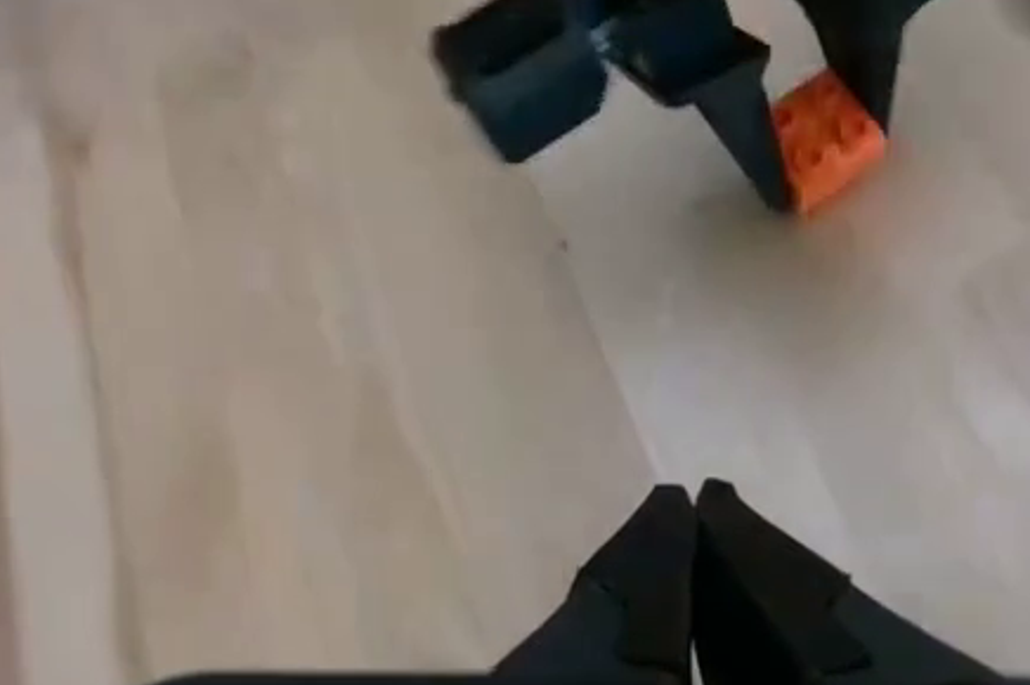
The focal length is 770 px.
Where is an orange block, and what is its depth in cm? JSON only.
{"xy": [825, 138], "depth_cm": 23.2}
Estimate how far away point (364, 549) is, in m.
0.25
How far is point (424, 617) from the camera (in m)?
0.24
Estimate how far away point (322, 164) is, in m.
0.30
